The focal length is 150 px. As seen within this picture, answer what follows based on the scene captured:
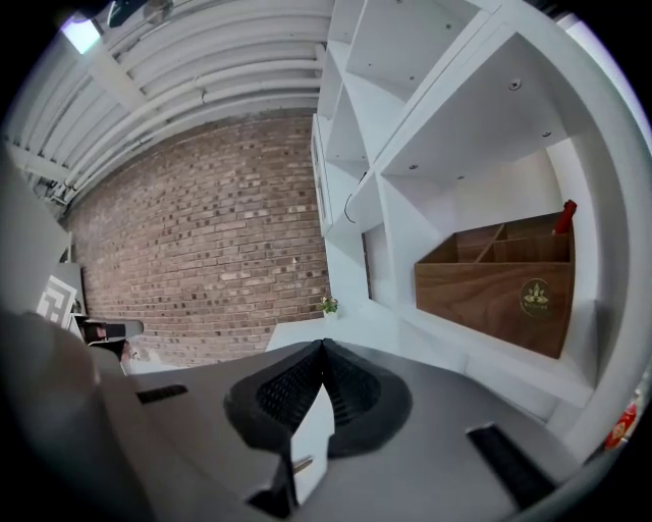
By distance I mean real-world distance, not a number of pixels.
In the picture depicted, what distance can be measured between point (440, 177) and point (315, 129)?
2.525 feet

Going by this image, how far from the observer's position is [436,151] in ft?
0.519

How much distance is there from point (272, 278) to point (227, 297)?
35.1 centimetres

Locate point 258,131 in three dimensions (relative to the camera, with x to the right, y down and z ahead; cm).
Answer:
(-55.3, -109.0, 97.2)

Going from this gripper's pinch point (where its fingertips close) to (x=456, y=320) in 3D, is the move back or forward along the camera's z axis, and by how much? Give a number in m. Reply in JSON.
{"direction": "forward", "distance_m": 0.032}

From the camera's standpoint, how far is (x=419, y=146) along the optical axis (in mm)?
153

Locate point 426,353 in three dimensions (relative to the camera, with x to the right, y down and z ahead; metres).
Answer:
(0.199, 0.177, 0.248)

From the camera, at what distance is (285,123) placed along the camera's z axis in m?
1.005

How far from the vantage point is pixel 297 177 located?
3.362 ft

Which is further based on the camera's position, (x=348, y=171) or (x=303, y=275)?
(x=303, y=275)

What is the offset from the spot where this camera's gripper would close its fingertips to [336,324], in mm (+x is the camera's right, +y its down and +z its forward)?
(66, 275, 687)

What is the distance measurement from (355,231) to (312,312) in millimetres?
609

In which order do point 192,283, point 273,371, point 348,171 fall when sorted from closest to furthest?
point 273,371 → point 348,171 → point 192,283

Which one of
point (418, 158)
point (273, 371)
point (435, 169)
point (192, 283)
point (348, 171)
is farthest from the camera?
point (192, 283)

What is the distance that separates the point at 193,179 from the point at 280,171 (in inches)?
28.35

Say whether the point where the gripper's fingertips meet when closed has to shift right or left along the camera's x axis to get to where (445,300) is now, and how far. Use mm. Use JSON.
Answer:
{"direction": "right", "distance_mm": 153}

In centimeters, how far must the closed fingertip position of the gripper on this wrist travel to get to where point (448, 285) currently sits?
16.1

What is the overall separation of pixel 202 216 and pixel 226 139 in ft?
2.265

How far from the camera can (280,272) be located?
101.0 centimetres

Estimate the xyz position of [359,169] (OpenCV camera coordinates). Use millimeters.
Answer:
(159, -446, 657)

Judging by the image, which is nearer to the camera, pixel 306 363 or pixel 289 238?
pixel 306 363

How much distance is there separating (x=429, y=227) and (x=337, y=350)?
263mm

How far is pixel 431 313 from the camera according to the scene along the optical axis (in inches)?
7.13

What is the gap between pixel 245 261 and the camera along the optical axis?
974 mm

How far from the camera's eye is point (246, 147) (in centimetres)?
96.1

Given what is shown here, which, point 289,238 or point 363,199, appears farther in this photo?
point 289,238

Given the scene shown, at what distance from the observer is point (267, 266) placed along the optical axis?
3.269ft
